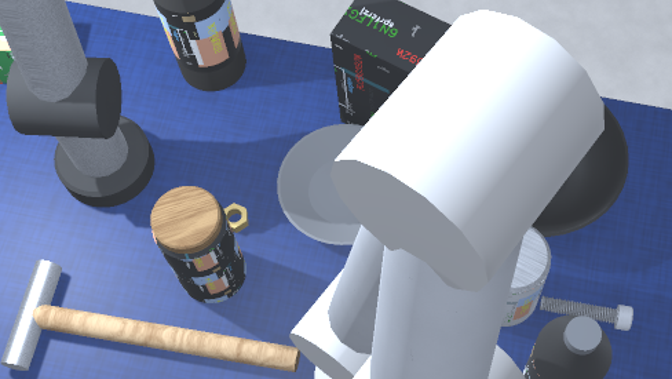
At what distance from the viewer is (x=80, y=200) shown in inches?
42.55

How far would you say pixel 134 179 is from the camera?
1063 millimetres

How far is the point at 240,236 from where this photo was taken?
106.1 centimetres

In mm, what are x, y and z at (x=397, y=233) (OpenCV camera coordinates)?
(27, 19, 430)

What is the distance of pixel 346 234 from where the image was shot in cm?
103.8

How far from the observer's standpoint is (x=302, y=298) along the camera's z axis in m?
1.026

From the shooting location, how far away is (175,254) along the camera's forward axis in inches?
35.98

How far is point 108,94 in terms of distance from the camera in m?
0.965

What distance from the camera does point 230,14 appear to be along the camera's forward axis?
3.477ft

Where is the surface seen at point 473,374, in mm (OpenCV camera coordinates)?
(69, 93, 489)

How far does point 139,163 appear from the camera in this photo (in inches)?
42.02

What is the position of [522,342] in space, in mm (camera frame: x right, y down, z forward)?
(190, 156, 989)
